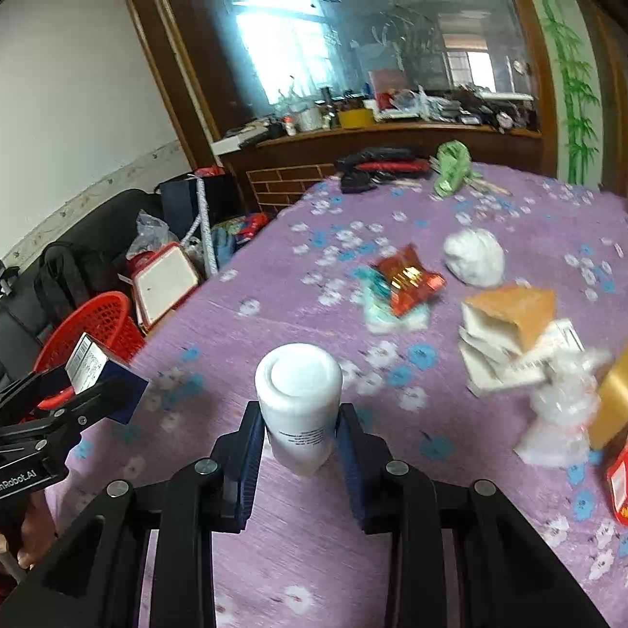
1. If two balls were rolled at equal speed straight from the camera, one to the white bottle at pixel (301, 401) and one to the white wad, which object would be hit first, the white bottle at pixel (301, 401) or the white wad?
the white bottle
2. Interpolating halfway from the red snack wrapper toward the white bottle at pixel (301, 401), is the new point to the right or left of where you started?
left
3. If you rotated the image a half turn, which side of the white bottle at pixel (301, 401) would the white wad be on, right or left?
left
